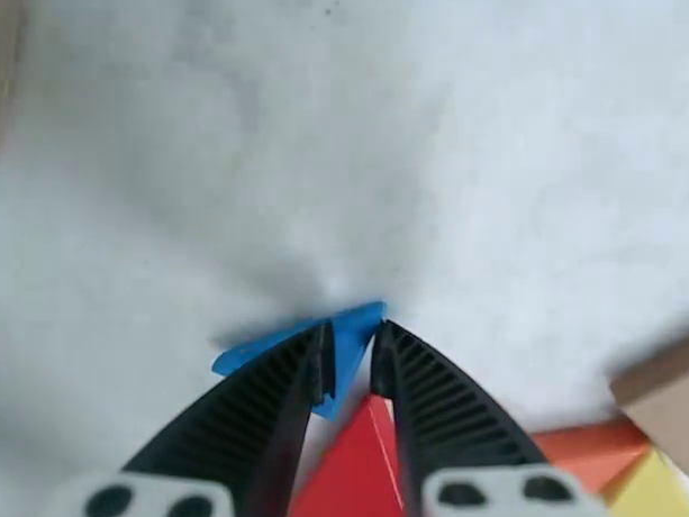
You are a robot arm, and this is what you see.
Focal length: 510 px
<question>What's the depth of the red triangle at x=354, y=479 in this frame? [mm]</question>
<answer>approx. 140 mm</answer>
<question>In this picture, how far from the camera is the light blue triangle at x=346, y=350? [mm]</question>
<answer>approx. 121 mm</answer>
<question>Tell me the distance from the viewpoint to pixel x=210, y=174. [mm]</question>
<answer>approx. 106 mm</answer>
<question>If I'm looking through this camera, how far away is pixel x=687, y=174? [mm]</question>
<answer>approx. 92 mm</answer>
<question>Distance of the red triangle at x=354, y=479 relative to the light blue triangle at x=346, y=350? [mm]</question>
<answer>approx. 43 mm</answer>
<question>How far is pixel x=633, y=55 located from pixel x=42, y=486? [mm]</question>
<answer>approx. 211 mm</answer>
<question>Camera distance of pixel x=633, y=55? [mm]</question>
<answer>approx. 84 mm</answer>
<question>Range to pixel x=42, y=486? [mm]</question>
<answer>approx. 177 mm</answer>
